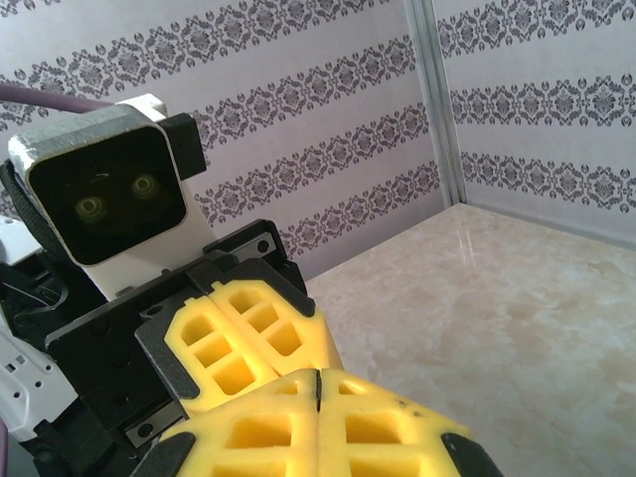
**What's the distance from my viewpoint to point x=465, y=377?**
0.463 m.

**Compare point x=178, y=91 with point x=193, y=360: which one is closer to the camera?**
Point x=193, y=360.

**Does the camera see point x=67, y=364 at a greater distance than point x=474, y=148? Write 1 for yes and 0 for no.**
0

**How far into the scene is point x=477, y=337, counting from the camera?**
0.512 m.

**Camera-to-point x=473, y=293 range?**
0.592 m.

